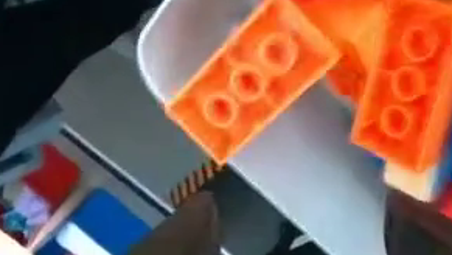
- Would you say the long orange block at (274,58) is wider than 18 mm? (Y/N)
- Y.
